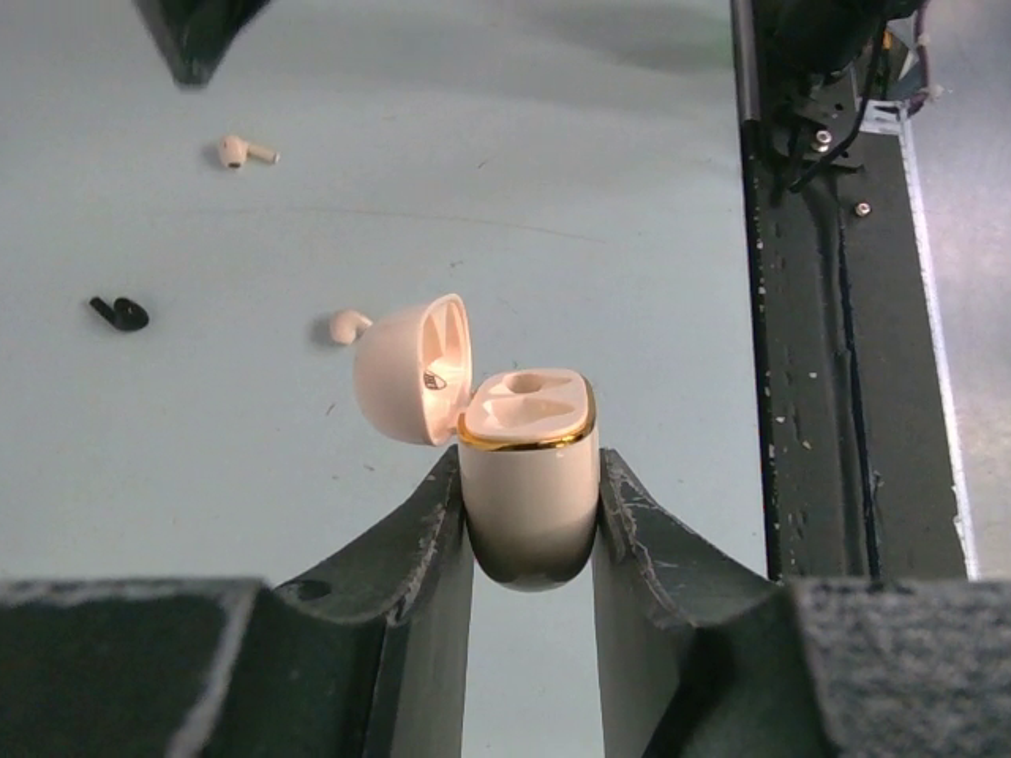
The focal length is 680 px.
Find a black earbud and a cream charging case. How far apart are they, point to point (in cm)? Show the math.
Black earbud: at (125, 316), depth ≈ 34.2 cm
Cream charging case: at (520, 422), depth ≈ 10.5 cm
Gap across the image ≈ 21.3 cm
Depth gap = 34.2 - 10.5 = 23.7 cm
Straight-line distance = sqrt(gap across the image^2 + depth gap^2) = sqrt(21.3^2 + 23.7^2) = 31.9 cm
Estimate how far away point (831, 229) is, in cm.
45.2
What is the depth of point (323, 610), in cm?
6.7
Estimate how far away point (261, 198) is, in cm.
38.6
